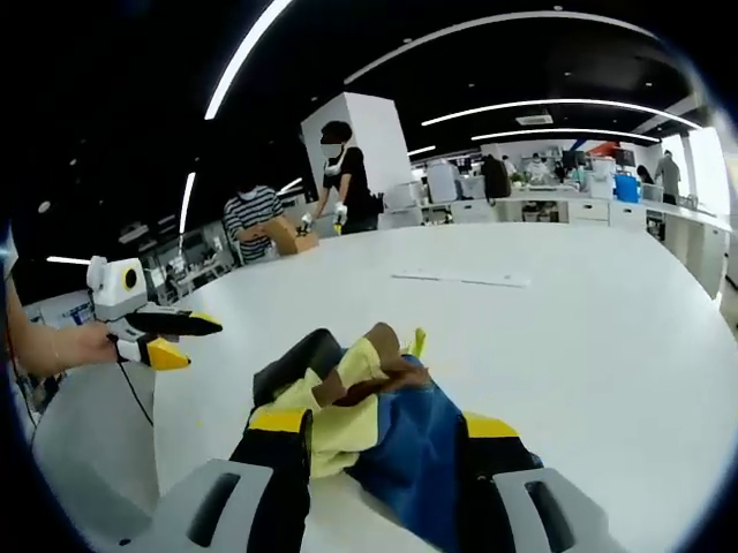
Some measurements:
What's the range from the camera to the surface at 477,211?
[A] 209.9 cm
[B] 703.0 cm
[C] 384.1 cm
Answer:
[A] 209.9 cm
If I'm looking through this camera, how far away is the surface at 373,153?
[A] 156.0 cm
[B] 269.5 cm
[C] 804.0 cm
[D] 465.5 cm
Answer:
[B] 269.5 cm
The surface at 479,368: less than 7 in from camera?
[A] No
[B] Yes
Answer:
[A] No
